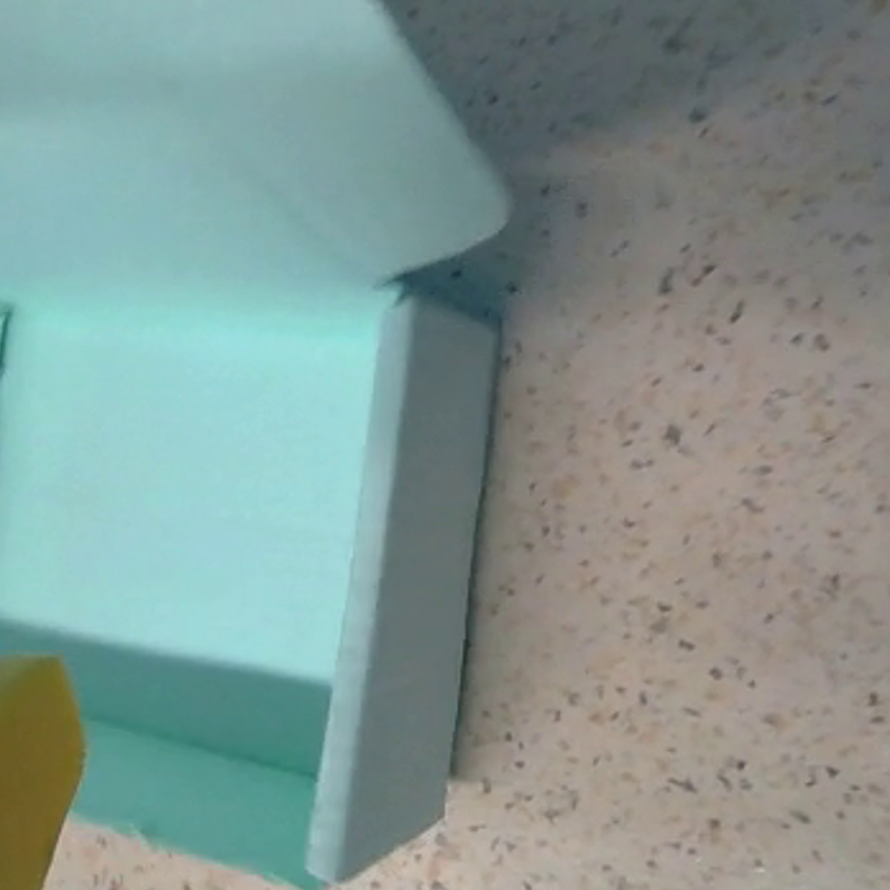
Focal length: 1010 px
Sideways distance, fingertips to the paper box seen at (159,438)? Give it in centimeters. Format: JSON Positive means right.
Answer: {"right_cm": -9.9}
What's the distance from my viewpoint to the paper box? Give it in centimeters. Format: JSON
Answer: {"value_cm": 24.7}
